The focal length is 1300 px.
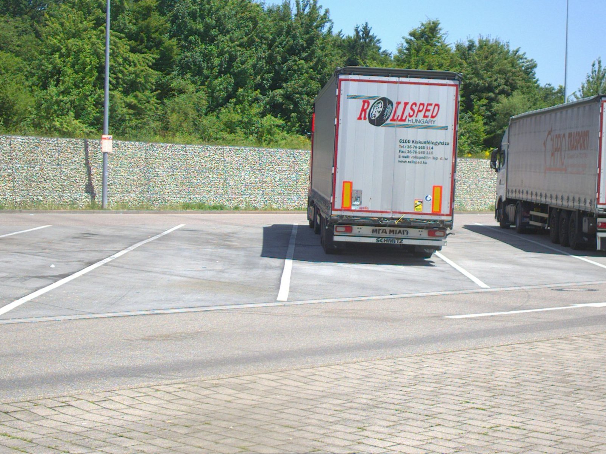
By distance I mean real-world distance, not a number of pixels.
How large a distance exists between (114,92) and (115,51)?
1610 millimetres

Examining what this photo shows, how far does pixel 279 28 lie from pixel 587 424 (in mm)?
52705

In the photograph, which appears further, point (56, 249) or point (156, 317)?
point (56, 249)

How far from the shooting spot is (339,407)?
8598 millimetres

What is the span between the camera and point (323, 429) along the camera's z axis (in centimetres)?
776

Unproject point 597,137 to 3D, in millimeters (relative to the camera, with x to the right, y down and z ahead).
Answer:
(7557, -2283, 33275)

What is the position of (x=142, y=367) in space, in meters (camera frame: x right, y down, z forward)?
(-1.37, 1.20, 11.15)

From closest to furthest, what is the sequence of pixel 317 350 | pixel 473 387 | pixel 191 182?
1. pixel 473 387
2. pixel 317 350
3. pixel 191 182

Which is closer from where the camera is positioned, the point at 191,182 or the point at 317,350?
the point at 317,350

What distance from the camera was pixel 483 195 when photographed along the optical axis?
64442mm

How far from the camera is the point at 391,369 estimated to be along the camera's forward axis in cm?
1027

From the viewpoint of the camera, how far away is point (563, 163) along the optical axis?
1484 inches

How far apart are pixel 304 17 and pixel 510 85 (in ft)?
44.5

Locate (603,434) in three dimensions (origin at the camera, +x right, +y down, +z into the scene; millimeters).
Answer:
(1849, 1269, 7972)

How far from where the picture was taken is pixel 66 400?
8350 mm

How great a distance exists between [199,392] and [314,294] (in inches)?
446

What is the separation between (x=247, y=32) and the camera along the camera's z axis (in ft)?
191

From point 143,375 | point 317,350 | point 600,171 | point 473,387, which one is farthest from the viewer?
point 600,171

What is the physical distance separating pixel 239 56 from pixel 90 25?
773 cm

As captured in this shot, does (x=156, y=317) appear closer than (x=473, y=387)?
No

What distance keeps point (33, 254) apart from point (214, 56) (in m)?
31.8

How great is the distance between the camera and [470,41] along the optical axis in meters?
73.5

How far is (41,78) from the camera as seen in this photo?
5209cm
